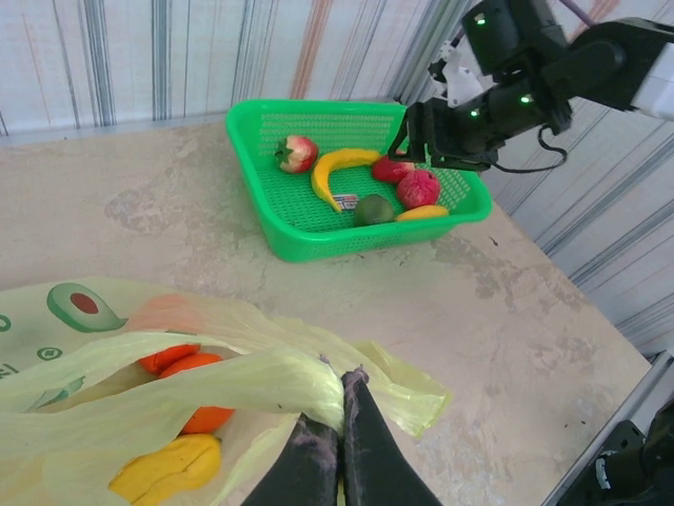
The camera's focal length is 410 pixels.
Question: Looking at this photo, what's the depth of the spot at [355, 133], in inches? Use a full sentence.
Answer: In this image, the depth of the spot at [355, 133] is roughly 27.6 inches.

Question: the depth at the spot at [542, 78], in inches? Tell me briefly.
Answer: The spot at [542, 78] is at a depth of 14.3 inches.

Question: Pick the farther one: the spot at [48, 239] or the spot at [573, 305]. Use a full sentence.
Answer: Looking at the spot at [48, 239] and the spot at [573, 305], the one further back is the spot at [573, 305].

